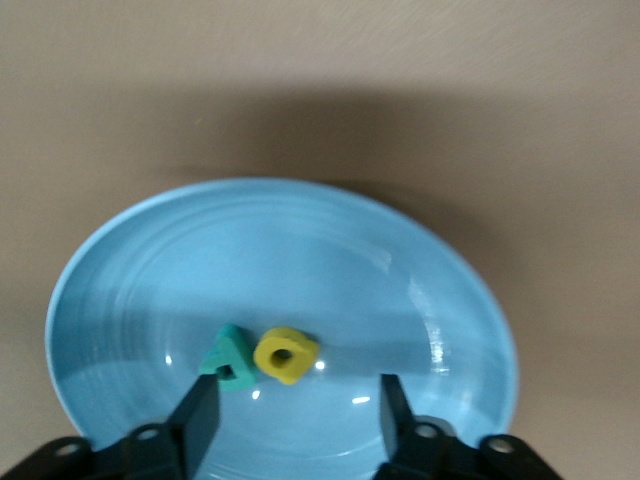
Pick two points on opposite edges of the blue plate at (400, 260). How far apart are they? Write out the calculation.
Real span: about 18.3 cm
Edges: (45, 329), (508, 329)
Apparent span = 508 - 45 = 463 px
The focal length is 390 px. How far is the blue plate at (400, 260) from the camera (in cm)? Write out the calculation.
Distance from the camera = focal length * real span / apparent span = 390 * 18.3 / 463 = 15.4 cm
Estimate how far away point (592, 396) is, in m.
0.186
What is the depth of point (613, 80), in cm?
12.8
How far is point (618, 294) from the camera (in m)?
0.161
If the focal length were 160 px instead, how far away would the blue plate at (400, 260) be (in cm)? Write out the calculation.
Distance from the camera = focal length * real span / apparent span = 160 * 18.3 / 463 = 6.3 cm
